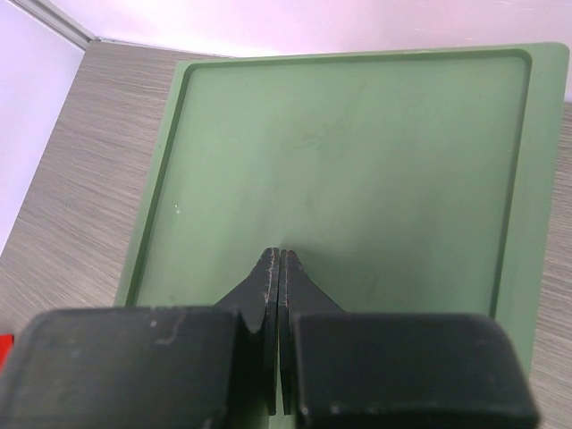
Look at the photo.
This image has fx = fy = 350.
Comparing the point at (102, 228) with the point at (192, 368), the nearer to the camera is the point at (192, 368).
Comparing the point at (269, 294) with the point at (212, 291), the nearer to the camera is the point at (269, 294).
Comparing the point at (517, 229) with the point at (433, 99), the nearer to the camera is the point at (517, 229).
Measured from the camera, the point at (320, 199) is 147 mm away.
A string stretched from the point at (517, 229) to the point at (192, 368) would measure 119 mm.
